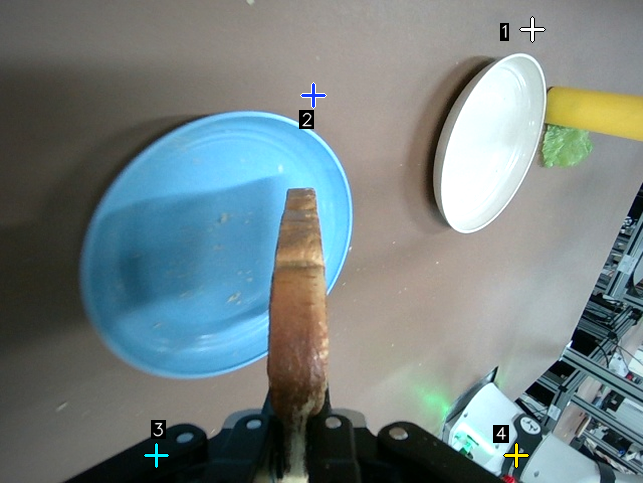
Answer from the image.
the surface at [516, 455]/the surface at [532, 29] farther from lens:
surface at [516, 455]
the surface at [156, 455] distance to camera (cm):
10.1
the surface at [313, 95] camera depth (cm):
28.5
